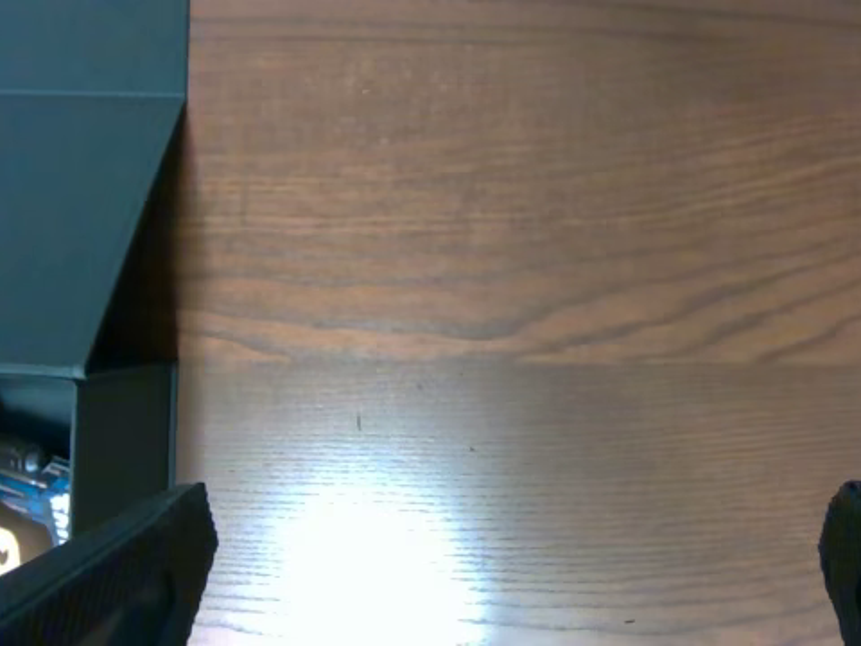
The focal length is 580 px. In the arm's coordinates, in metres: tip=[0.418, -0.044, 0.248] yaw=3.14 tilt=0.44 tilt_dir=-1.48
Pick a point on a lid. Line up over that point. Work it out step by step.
Lid: pixel (51, 74)
Going straight down, the gripper lands at: (508, 383)
Error right in the image ≈ -0.291 m
Error up in the image ≈ 0.196 m
Image right, in the arm's axes = (cos(yaw), sin(yaw)) = (cos(3.14), sin(3.14)) = (-1.000, 0.002)
Image up, in the arm's axes = (-sin(yaw), cos(yaw)) = (-0.002, -1.000)
Move = error right * image right + error up * image up = -0.291 * (-1.000, 0.002) + 0.196 * (-0.002, -1.000) = (0.291, -0.197) m
Goal = tip + move = (0.418, -0.044) + (0.291, -0.197) = (0.709, -0.241) m
Distance to move = sqrt(0.291^2 + (-0.197)^2) = 0.351 m
Lined up before moving (within 0.02 m)? 0.351 >= 0.02, so no
